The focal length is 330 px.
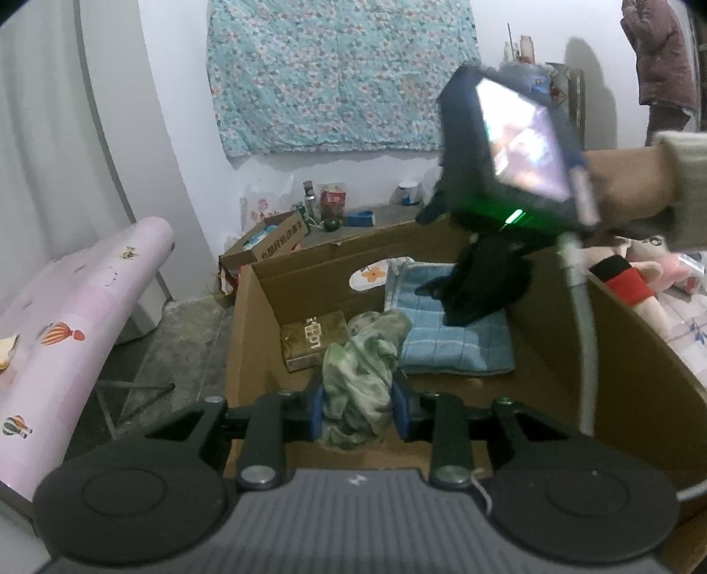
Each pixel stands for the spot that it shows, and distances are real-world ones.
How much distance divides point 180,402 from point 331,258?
808mm

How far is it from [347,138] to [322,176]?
246mm

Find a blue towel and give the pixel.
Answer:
(455,336)

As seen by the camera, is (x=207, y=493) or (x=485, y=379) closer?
(x=207, y=493)

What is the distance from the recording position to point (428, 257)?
14.36 inches

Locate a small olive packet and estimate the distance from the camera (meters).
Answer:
(309,338), 0.344 meters

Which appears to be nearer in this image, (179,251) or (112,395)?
(112,395)

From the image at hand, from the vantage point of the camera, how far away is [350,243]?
1.119 ft

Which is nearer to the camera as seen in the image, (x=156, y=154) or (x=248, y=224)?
(x=156, y=154)

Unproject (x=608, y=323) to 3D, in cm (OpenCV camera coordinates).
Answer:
(18.5, 1.8, 18.6)

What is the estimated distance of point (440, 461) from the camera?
6.4 cm

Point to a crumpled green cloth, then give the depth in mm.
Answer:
(360, 367), 127 mm

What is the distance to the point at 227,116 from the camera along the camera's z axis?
1385mm

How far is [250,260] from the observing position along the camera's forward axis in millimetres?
1170

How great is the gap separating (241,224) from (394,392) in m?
1.601

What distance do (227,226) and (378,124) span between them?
912 mm

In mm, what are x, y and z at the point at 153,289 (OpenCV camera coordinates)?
(-842, -42, 1177)

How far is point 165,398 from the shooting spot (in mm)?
881

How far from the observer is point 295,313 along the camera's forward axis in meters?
0.364

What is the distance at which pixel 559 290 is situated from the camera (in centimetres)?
24.5
